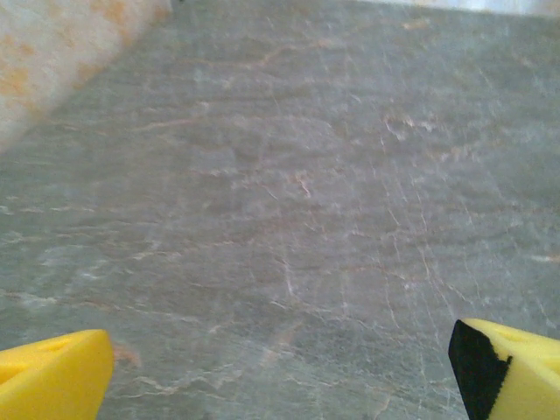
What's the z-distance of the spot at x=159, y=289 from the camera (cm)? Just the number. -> 18.1
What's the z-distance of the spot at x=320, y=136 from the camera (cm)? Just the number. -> 25.2
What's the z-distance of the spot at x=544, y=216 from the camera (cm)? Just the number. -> 20.0
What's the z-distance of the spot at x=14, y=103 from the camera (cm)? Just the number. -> 29.1
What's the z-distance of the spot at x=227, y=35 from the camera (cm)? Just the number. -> 35.9
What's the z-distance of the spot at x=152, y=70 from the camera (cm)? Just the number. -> 32.0
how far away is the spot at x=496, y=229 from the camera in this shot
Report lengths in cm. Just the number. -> 19.6
